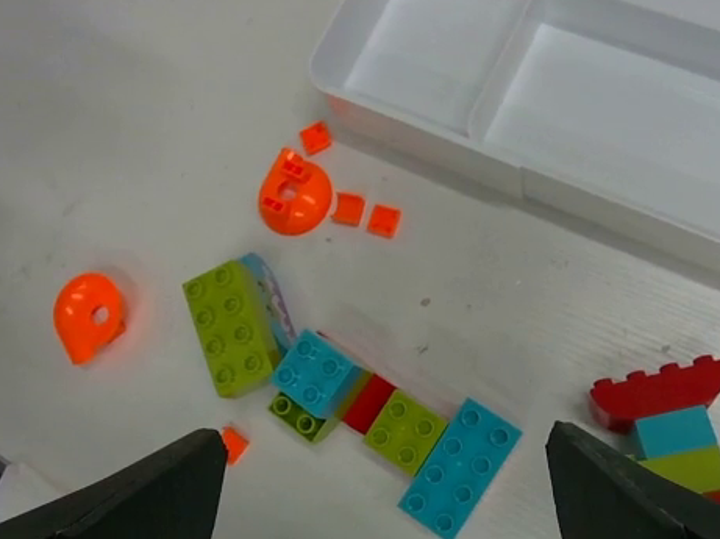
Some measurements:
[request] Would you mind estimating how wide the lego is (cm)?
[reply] 3.2 centimeters
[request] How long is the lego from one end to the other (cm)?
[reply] 6.3 centimeters
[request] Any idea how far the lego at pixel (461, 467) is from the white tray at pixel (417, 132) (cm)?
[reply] 17.3 centimeters
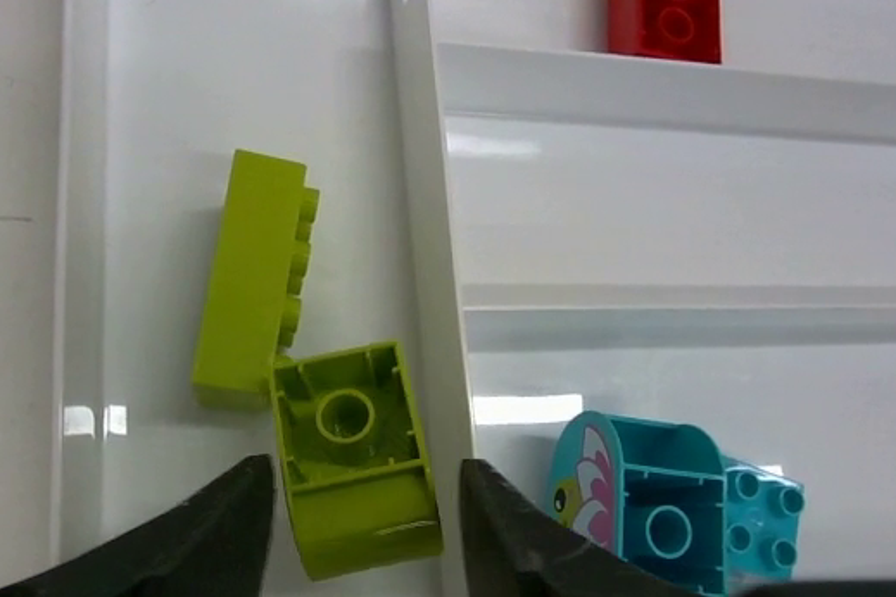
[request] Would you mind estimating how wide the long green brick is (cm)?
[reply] 2.5 centimeters
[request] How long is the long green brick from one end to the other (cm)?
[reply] 6.6 centimeters
